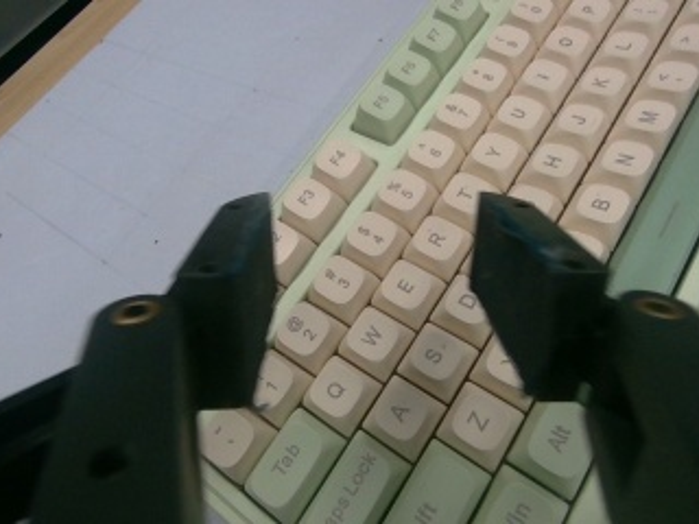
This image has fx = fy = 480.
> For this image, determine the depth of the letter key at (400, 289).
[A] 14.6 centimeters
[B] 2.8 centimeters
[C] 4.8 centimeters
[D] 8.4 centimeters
A
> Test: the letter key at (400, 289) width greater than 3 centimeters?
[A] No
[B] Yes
A
